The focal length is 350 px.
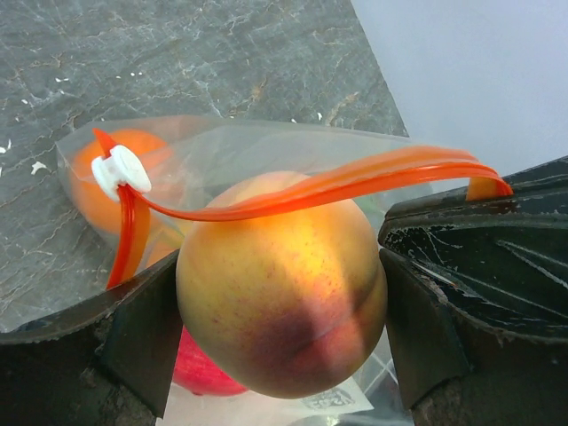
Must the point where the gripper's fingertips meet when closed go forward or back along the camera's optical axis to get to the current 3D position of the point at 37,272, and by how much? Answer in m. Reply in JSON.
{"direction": "forward", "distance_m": 0.095}

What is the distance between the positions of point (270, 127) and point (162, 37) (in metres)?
0.140

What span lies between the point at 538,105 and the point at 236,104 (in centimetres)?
40.7

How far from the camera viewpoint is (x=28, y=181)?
0.251 metres

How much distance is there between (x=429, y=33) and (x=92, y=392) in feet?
1.973

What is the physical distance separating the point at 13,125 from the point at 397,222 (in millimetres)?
284

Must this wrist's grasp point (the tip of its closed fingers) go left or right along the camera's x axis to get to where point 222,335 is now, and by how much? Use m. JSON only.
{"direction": "left", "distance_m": 0.017}

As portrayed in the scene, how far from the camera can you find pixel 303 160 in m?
0.414

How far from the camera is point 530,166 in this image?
1.637 feet

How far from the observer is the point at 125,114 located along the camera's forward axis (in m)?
0.303

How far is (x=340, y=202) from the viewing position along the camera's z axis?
0.365ft

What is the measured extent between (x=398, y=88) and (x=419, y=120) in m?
0.064

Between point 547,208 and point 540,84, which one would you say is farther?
point 540,84

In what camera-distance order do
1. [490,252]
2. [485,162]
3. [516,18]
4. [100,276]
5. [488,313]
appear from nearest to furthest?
[488,313] → [490,252] → [100,276] → [516,18] → [485,162]

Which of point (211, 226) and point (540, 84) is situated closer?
point (211, 226)

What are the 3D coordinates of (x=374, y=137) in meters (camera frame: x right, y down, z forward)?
(0.125, -0.111, 0.512)

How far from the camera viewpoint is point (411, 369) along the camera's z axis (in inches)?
4.37

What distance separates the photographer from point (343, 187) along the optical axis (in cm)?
9.1

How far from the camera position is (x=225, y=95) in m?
0.371

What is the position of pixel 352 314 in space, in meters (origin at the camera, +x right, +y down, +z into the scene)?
(0.019, 0.031, 0.103)

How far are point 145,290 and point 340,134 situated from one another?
1.315 ft

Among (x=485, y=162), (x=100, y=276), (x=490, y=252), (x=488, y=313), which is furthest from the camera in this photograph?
(x=485, y=162)

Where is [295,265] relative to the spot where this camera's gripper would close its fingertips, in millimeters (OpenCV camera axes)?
(4, -4, -53)

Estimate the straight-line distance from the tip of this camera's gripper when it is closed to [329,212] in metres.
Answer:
0.050

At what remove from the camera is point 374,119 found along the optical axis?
52.4 cm

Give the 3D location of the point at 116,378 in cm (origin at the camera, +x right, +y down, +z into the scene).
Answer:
(-4.2, 4.0, 8.3)

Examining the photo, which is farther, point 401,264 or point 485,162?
point 485,162
